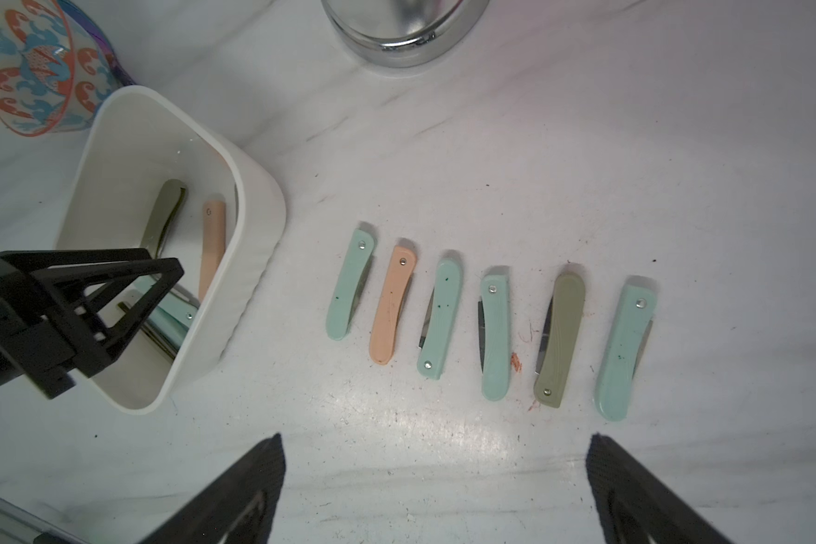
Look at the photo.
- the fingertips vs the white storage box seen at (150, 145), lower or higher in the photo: lower
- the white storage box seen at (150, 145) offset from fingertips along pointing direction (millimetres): 246
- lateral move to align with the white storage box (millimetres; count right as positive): -265
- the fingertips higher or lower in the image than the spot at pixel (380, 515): higher
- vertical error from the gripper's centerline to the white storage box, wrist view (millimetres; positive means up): 61
